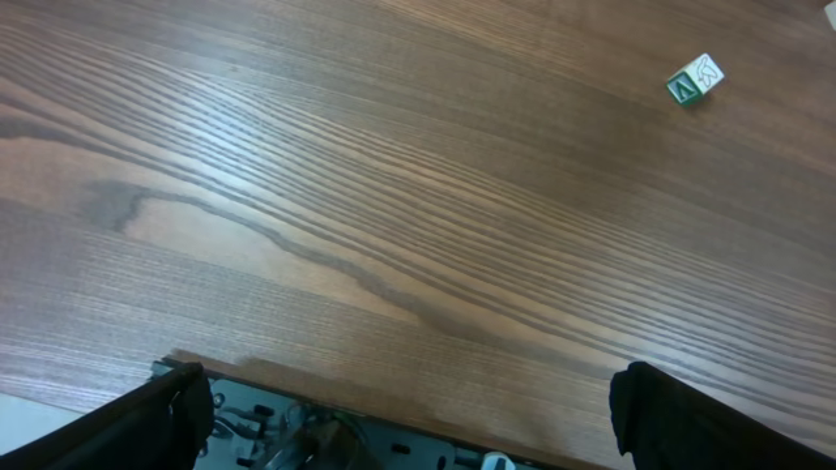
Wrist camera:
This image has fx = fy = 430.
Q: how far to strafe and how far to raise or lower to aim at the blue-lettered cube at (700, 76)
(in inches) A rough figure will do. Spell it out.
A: Ten inches right, then one inch up.
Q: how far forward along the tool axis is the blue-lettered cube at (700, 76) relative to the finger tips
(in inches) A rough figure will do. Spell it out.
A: Fourteen inches.
